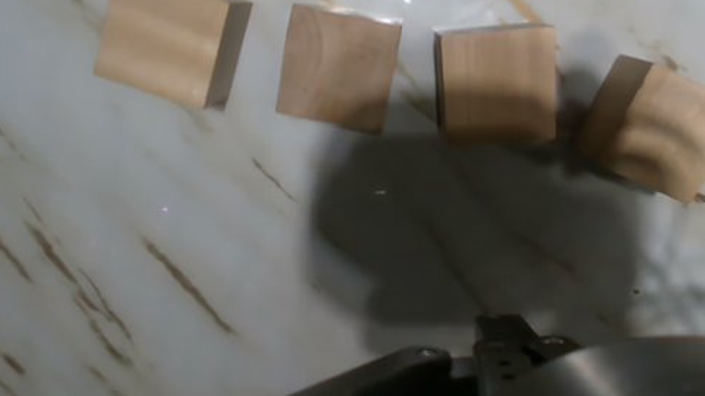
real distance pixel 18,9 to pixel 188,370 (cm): 26
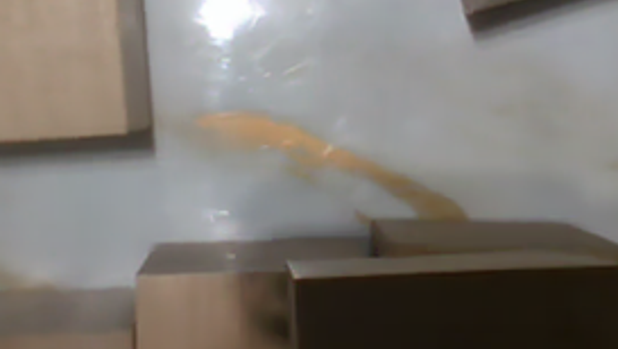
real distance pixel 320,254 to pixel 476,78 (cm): 7
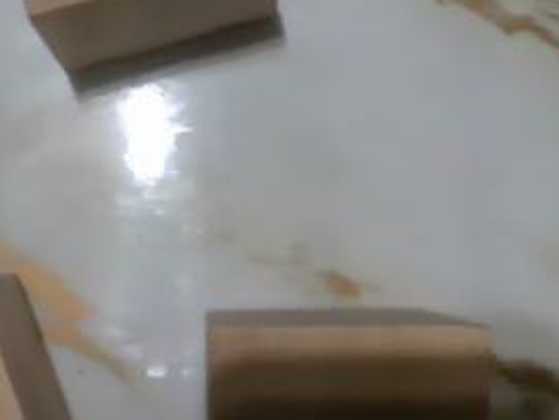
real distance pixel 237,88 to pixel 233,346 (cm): 10
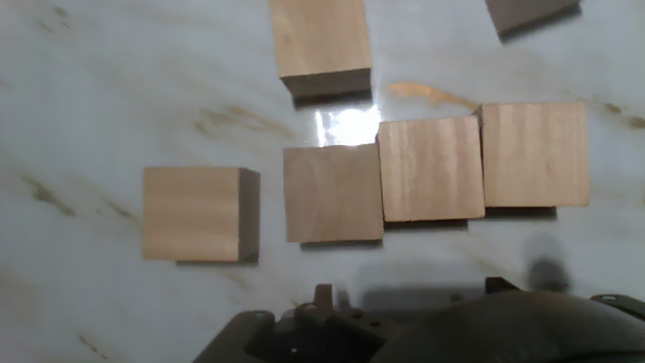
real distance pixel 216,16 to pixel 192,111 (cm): 7
